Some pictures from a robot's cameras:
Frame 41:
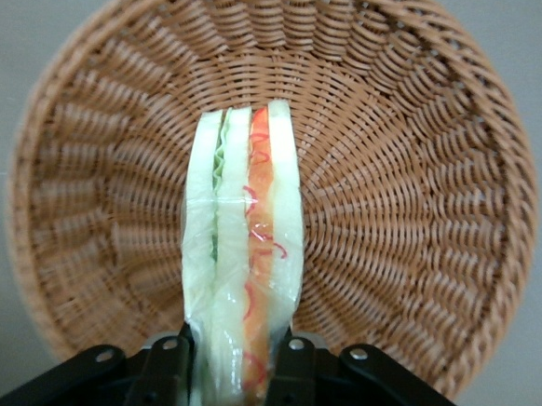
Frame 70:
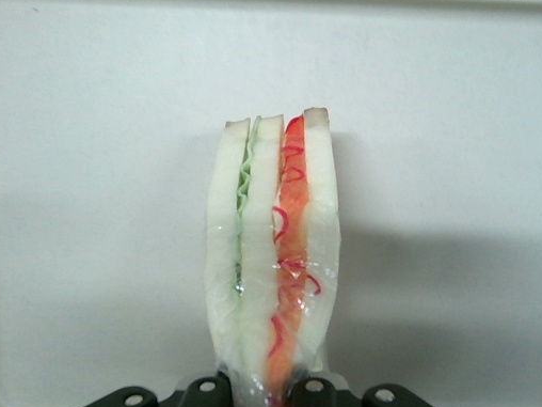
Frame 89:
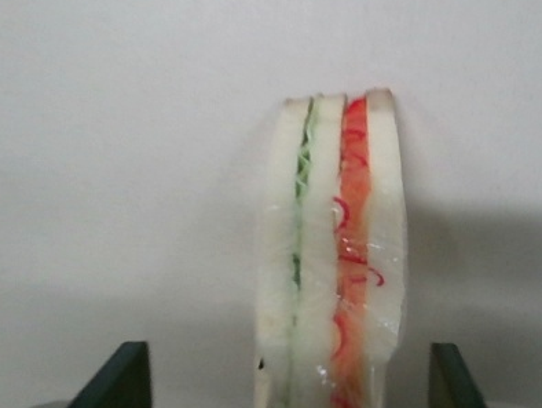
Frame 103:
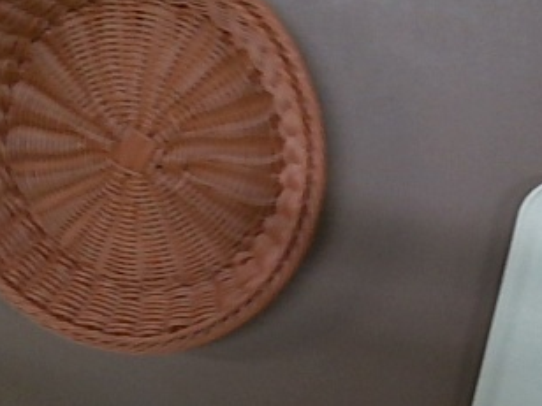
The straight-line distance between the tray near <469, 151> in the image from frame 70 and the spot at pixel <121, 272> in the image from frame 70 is 0.208m.
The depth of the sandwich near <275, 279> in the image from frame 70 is 0.137m.
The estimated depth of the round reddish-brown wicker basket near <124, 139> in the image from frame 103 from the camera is 0.532m.
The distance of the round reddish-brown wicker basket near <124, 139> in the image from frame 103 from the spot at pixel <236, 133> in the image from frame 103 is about 0.088m.
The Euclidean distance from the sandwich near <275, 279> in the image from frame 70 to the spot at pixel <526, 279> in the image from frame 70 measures 0.163m.
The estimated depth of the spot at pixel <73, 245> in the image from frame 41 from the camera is 0.228m.
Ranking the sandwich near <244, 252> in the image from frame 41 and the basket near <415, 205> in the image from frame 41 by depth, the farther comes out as the basket.
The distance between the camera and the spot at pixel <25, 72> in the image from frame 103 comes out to 0.540m.
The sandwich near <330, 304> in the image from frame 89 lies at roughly 0.166m from the camera.
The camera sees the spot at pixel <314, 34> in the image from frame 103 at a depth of 0.503m.
